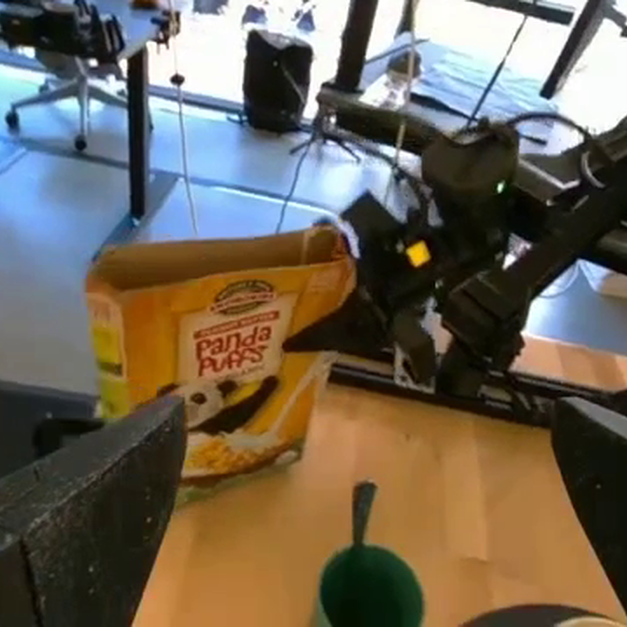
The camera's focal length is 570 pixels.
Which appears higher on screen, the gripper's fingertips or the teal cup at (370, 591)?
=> the gripper's fingertips
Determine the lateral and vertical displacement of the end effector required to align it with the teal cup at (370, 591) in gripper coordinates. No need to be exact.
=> right by 3 centimeters / down by 30 centimeters
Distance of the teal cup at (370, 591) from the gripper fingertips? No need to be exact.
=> about 39 centimeters
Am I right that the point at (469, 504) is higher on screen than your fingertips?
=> no
